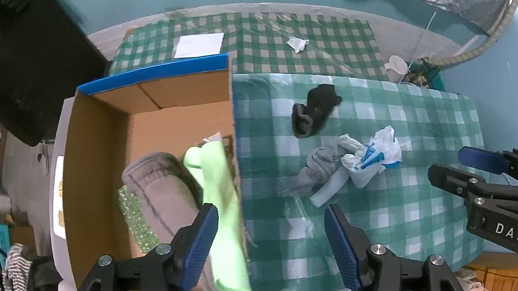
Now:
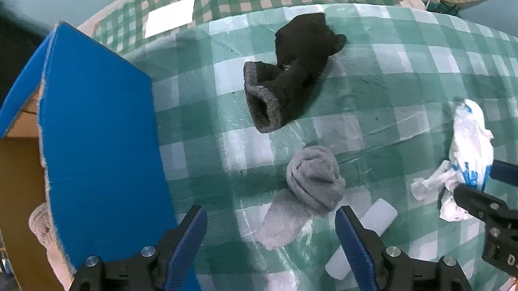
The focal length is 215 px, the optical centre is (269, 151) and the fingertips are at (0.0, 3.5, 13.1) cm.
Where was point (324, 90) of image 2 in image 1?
[327, 123]
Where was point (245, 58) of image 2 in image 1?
[290, 100]
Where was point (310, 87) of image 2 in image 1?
[322, 120]
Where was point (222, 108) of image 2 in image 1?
[275, 124]
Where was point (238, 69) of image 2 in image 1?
[285, 105]
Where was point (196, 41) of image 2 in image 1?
[261, 83]
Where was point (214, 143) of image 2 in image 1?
[269, 141]
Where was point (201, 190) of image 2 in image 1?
[256, 165]
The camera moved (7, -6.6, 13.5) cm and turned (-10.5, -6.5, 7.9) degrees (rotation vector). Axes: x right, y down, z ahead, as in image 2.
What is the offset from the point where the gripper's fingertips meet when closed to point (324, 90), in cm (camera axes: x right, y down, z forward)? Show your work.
In image 1: (327, 123)
Lens distortion: small
Corrected for the turn = (327, 123) rotated by (10.5, 6.5, -7.9) degrees = (350, 69)
Disparity in x = 350 - 324 = 26 px
Pixels from centre = 350 - 269 = 81 px
Depth = (focal length * move right - pixels from centre * move ahead) / disparity = (215 * 7 - 81 * 13.5) / 26 = (1505 - 1093.5) / 26 = 411.5 / 26 = 15.8 cm
Right of the camera ~ 4.3 cm
Down from the camera ~ -4.8 cm
From the fingertips = (right, down, depth) - fingertips = (4.3, -4.8, 15.8) - (0.0, 3.5, 13.1) = (4.3, -8.3, 2.7) cm
Between the fingers? no
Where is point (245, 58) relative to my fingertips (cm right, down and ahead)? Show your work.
In image 1: (290, 100)
Lens distortion: small
Corrected for the turn = (290, 100) rotated by (10.5, 6.5, -7.9) degrees = (306, 50)
Disparity in x = 306 - 245 = 61 px
Pixels from centre = 306 - 269 = 37 px
Depth = (focal length * move right - pixels from centre * move ahead) / disparity = (215 * 7 - 37 * 13.5) / 61 = (1505 - 499.5) / 61 = 1005.5 / 61 = 16.5 cm
Right of the camera ~ -2.0 cm
Down from the camera ~ -7.6 cm
From the fingertips = (right, down, depth) - fingertips = (-2.0, -7.6, 16.5) - (0.0, 3.5, 13.1) = (-2.0, -11.1, 3.4) cm
Between the fingers? no
